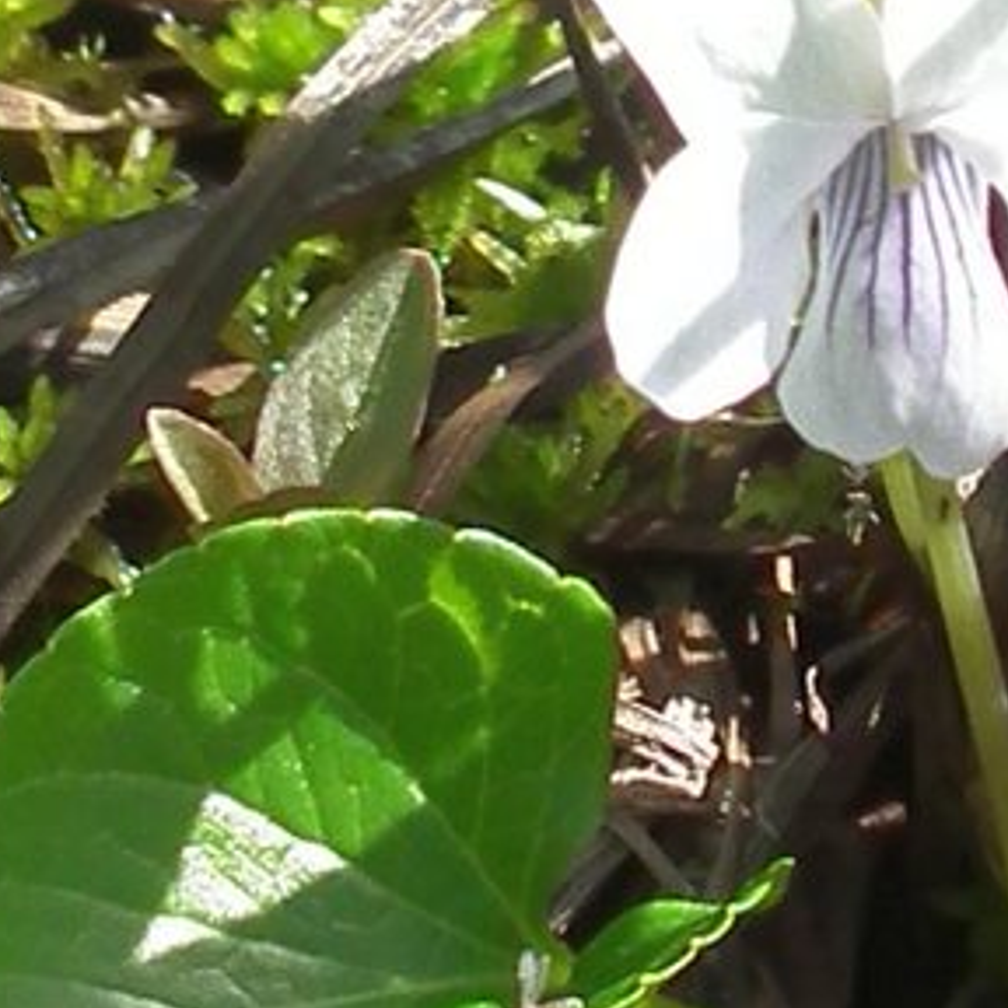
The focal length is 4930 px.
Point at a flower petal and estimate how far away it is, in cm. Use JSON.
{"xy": [908, 320], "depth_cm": 16.0}
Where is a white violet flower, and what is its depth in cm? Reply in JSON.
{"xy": [887, 159], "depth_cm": 16.3}
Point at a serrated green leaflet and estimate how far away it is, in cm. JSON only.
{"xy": [299, 841], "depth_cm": 17.7}
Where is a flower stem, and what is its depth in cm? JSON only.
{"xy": [995, 757], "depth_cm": 18.6}
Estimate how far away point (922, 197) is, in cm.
16.2
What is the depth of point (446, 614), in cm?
17.5
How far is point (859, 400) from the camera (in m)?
0.16
